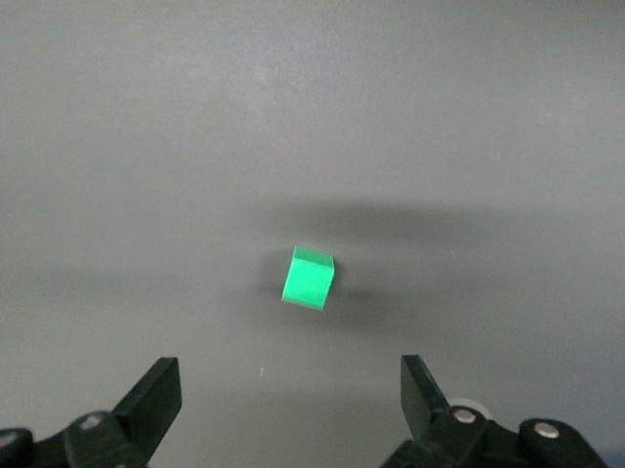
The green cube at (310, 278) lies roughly 13.6 cm from the fingertips.
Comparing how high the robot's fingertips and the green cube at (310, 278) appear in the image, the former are lower.
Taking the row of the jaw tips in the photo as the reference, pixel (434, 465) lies below it.
